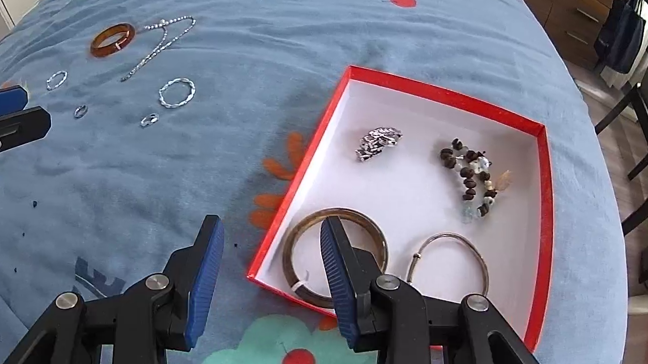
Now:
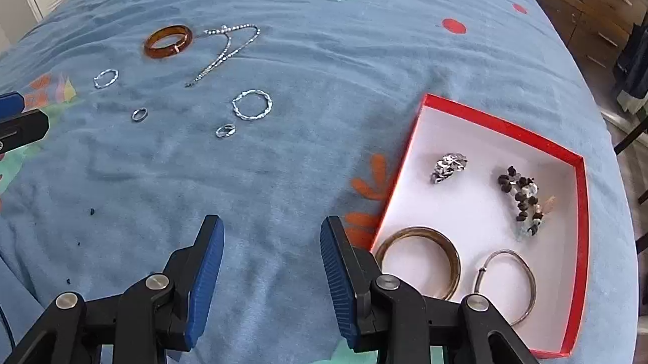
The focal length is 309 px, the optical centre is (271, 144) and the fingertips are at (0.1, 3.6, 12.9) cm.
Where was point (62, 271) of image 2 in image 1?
[11, 260]
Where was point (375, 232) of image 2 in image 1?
[283, 214]
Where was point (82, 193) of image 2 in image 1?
[29, 188]
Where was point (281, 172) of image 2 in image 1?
[194, 155]
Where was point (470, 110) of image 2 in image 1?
[403, 80]
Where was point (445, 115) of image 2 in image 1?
[374, 87]
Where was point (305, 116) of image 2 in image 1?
[224, 99]
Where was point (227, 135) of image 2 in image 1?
[150, 124]
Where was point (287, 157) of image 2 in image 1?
[201, 141]
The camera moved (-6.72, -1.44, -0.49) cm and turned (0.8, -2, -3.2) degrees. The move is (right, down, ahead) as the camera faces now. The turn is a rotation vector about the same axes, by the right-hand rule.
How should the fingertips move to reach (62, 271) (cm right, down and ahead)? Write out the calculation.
Match in image 1: (11, 260)
Lens distortion: too large to triangulate
Depth by eye ≈ 23.0 cm
Right of the camera ≈ -20.2 cm
Down from the camera ≈ 12.3 cm
From the fingertips = (right, down, depth) - fingertips = (-20.2, 12.3, 23.0) - (0.1, 3.6, 12.9) = (-20.3, 8.7, 10.1) cm
Would the fingertips close on that exact spot? no
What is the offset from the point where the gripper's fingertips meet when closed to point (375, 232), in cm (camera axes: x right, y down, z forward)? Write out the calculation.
Match in image 1: (283, 214)
Lens distortion: too large to triangulate
Depth by eye ≈ 22.7 cm
Right of the camera ≈ 8.1 cm
Down from the camera ≈ 6.9 cm
From the fingertips = (right, down, depth) - fingertips = (8.1, 6.9, 22.7) - (0.1, 3.6, 12.9) = (8.0, 3.3, 9.8) cm
Would the fingertips close on that exact spot? no
